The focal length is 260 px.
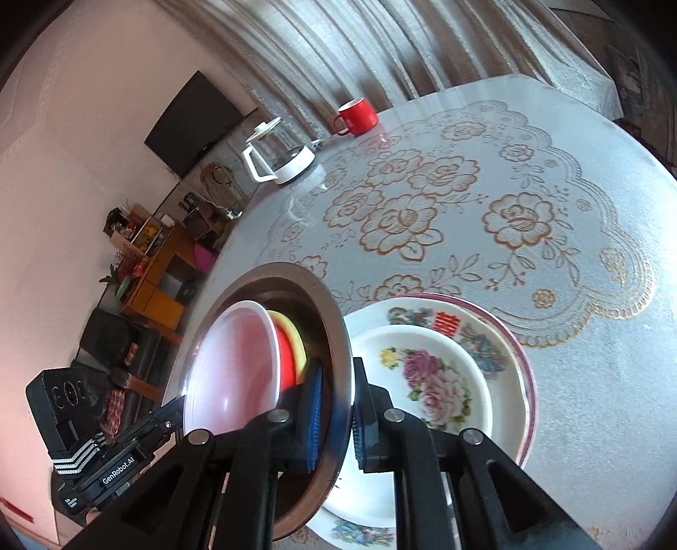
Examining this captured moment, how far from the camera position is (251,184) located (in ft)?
7.13

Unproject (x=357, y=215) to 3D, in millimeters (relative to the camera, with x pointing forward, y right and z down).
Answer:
(388, 37, -124)

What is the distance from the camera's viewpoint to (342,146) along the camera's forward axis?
61.4cm

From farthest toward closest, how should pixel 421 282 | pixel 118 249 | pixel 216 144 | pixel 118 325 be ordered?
pixel 118 249 → pixel 118 325 → pixel 216 144 → pixel 421 282

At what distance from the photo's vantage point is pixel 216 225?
239.2 cm

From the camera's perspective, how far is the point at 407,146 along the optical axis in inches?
17.03

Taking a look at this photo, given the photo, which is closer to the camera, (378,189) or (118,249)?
(378,189)

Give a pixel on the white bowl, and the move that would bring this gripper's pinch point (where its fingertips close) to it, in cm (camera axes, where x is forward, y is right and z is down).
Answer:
(233, 364), offset (4.1, -7.2, 1.3)

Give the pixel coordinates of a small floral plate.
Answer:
[432,381]

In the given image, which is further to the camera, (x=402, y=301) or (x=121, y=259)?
(x=121, y=259)

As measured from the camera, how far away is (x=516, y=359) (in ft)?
0.47

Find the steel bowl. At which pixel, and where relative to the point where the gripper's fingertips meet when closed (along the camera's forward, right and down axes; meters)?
[334,322], offset (-0.015, 0.000, -0.025)

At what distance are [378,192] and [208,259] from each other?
268.8 cm

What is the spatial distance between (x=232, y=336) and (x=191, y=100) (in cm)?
232.0

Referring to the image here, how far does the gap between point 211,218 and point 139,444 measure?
2666 millimetres

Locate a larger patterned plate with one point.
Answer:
[508, 351]

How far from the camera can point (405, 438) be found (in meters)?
0.07

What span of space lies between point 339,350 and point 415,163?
393 millimetres

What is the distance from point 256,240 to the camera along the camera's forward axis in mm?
559

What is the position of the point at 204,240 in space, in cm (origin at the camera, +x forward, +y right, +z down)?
(256.8, -141.7, -60.7)

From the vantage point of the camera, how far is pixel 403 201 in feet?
1.13
